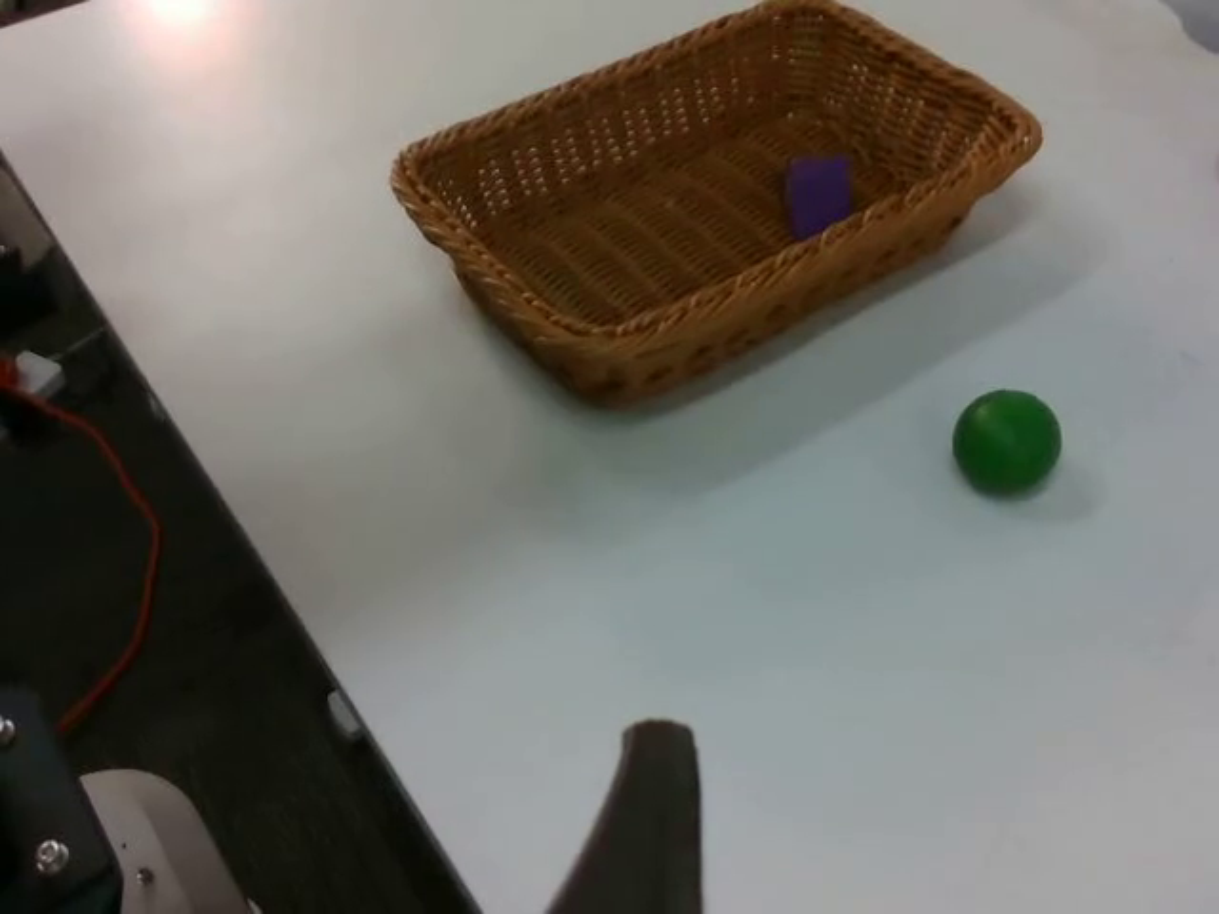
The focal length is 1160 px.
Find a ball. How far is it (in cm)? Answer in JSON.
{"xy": [1004, 437], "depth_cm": 48.8}
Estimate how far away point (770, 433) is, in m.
0.54
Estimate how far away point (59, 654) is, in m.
1.37
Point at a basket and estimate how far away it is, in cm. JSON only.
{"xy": [606, 218], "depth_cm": 64.3}
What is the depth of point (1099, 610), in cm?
46.7
